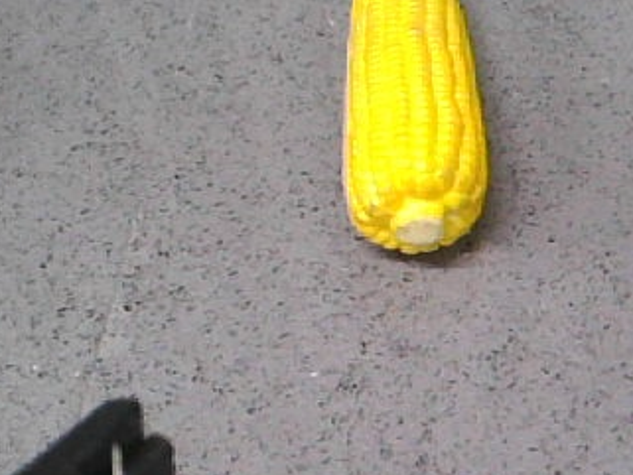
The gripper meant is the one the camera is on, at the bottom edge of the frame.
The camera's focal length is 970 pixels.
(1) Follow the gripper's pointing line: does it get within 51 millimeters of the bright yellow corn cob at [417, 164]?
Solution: yep
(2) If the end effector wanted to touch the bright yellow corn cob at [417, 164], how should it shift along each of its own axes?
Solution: 6 millimeters left / 33 millimeters down / 210 millimeters forward
